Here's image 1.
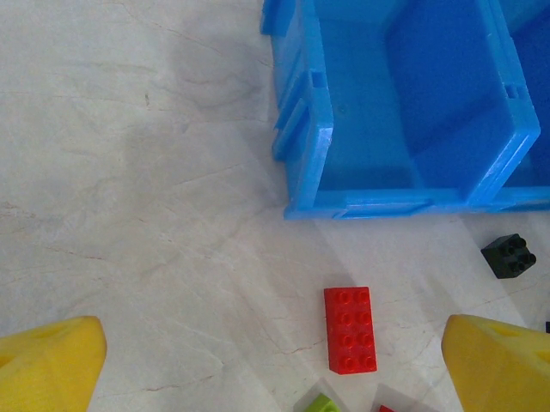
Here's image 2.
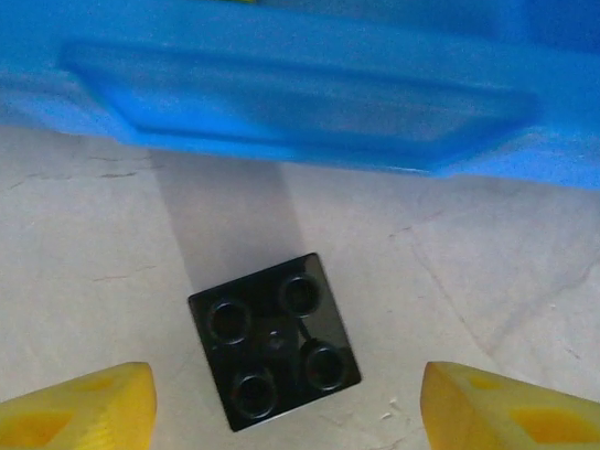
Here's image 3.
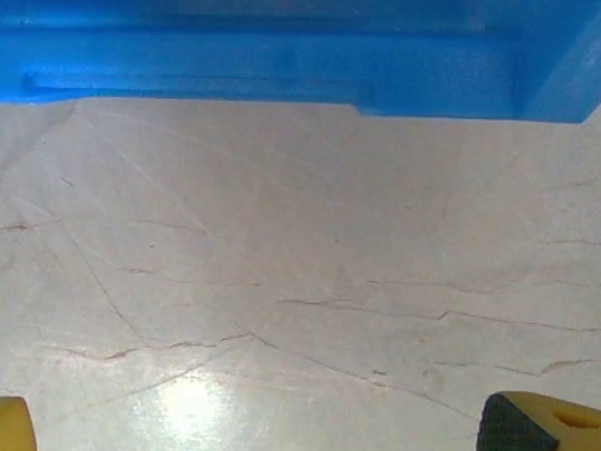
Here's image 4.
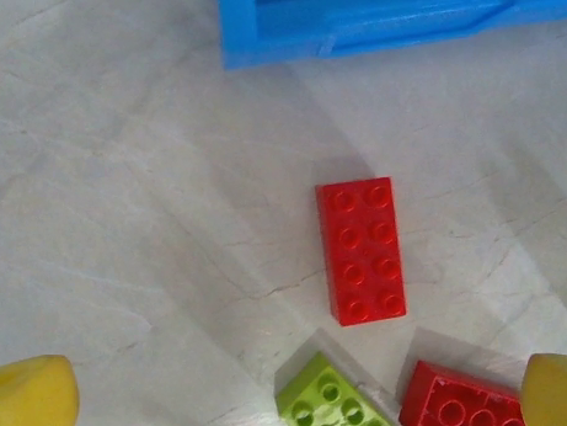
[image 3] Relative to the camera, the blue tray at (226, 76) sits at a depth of 12.0 cm.
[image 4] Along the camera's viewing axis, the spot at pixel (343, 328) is 23.5 cm out.
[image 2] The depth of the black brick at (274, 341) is 9.4 cm.
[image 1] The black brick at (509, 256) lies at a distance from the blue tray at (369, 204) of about 16.3 cm.
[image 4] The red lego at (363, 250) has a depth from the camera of 21.3 cm.
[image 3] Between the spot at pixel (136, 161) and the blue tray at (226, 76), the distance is 7.4 cm.
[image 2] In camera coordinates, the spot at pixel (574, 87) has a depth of 7.0 cm.
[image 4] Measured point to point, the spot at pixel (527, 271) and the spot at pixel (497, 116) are 8.1 cm apart.
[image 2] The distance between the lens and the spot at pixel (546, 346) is 12.5 cm.
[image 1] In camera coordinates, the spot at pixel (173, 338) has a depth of 24.7 cm.
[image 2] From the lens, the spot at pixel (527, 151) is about 8.0 cm away.
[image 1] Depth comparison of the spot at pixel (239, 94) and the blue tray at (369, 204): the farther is the spot at pixel (239, 94).
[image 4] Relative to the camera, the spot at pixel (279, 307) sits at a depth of 23.0 cm.
